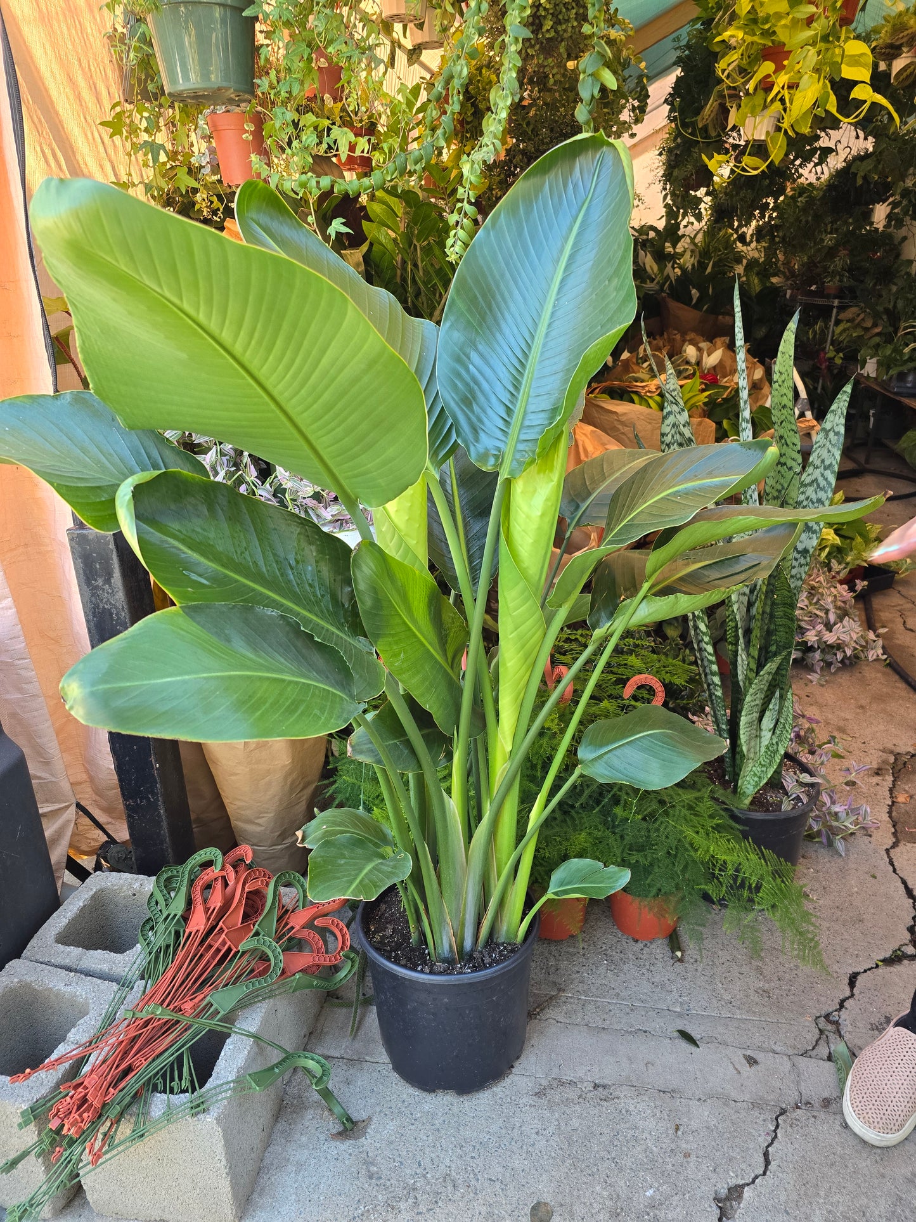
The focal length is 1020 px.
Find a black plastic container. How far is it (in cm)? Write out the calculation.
Position in the image: (451, 1020)
Endpoints: (375, 1012), (527, 1024)
Size in the image = sqrt((527 - 375)^2 + (1024 - 1012)^2) = 152 px
Real size: about 21.7 cm
Depth = focal length * real size / size in the image = 1020 * 21.7 / 152 = 145.6 cm
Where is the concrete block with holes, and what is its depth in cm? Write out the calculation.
Position in the image: (96, 928)
Endpoints: (49, 964), (151, 883)
Size in the image = sqrt((151 - 49)^2 + (964 - 883)^2) = 130 px
Real size: about 20.8 cm
Depth = focal length * real size / size in the image = 1020 * 20.8 / 130 = 163.2 cm
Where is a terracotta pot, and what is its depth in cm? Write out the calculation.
Position in the image: (236, 144)
Endpoints: (232, 110), (239, 184)
Size in the image = sqrt((239 - 232)^2 + (184 - 110)^2) = 74 px
Real size: about 11.5 cm
Depth = focal length * real size / size in the image = 1020 * 11.5 / 74 = 158.5 cm
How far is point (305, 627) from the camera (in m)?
1.124
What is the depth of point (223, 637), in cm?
108.4
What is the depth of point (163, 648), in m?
1.035
